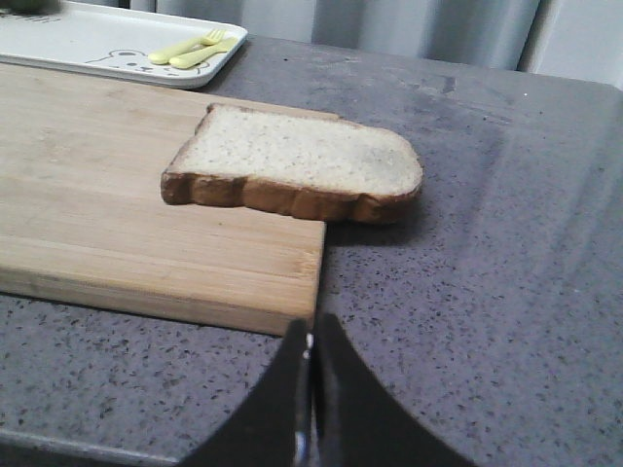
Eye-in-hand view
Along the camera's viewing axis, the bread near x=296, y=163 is 10.5 in out.
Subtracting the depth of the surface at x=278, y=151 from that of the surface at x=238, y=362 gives -3.6 in.
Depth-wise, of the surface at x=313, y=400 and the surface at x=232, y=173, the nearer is the surface at x=313, y=400.
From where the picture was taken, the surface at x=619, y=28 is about 25.3 in away.
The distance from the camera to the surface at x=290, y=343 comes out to 3.9 in.
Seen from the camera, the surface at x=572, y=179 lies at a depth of 14.9 in.
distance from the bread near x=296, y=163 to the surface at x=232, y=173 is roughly 1.5 in
